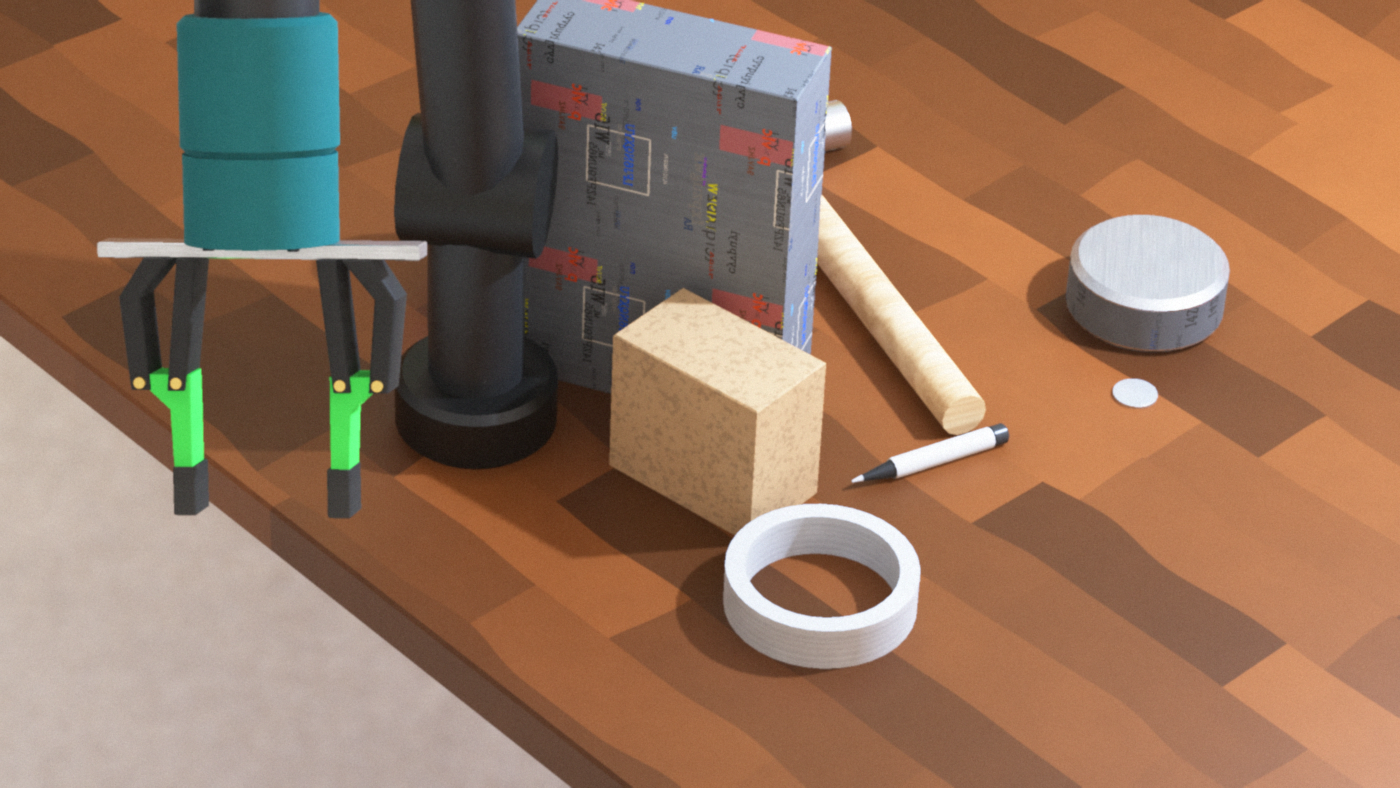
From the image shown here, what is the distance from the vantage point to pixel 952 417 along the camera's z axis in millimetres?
2091

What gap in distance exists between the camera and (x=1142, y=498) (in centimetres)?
206.7

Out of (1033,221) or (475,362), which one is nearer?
(475,362)

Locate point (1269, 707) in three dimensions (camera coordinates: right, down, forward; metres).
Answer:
(0.273, 0.150, 1.946)

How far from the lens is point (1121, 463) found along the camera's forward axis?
2.088 metres

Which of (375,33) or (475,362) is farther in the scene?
(375,33)

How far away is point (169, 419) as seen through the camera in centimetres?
208.8

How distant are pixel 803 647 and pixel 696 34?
1.014 feet

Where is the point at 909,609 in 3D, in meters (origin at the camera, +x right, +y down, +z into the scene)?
(0.101, 0.104, 1.966)

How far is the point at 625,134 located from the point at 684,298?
0.091 m

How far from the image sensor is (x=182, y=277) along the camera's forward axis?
160.8cm

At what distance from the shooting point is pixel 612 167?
203.0 cm

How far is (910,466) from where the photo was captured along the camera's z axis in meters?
2.068

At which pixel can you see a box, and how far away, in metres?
(715, 412), 1.995 metres

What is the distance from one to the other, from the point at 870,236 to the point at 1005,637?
335 mm

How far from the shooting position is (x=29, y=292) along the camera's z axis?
7.115ft

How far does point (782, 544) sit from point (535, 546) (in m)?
0.123

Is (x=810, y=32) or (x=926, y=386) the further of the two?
(x=810, y=32)

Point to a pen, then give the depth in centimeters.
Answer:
(938,453), 207.4 centimeters
